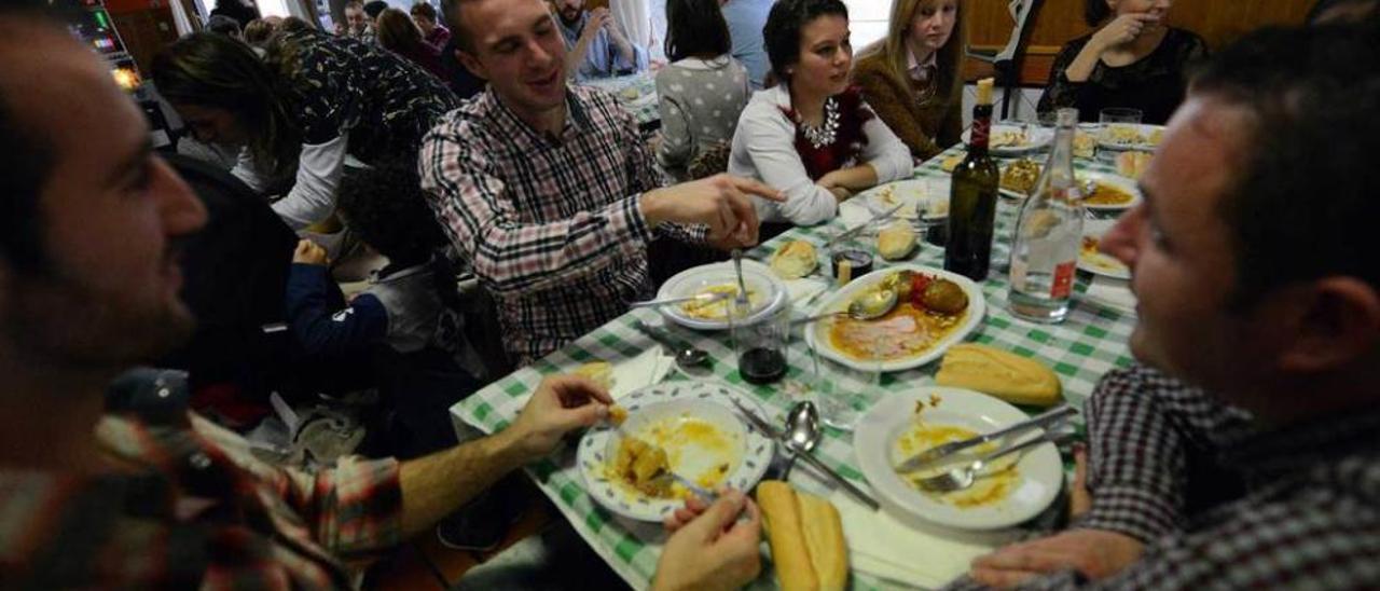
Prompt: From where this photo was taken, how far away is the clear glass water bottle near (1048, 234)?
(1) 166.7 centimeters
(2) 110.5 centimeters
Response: 2

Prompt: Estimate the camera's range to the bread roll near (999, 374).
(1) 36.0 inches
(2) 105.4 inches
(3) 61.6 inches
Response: 1

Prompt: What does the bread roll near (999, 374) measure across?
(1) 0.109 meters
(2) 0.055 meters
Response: 2

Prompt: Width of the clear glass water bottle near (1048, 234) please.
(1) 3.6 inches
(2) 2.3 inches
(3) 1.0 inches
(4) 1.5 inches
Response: 1

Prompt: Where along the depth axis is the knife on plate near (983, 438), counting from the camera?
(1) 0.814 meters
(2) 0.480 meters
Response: 1

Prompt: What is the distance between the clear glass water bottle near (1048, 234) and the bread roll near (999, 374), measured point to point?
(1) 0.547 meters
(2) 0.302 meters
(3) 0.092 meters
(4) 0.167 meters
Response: 2

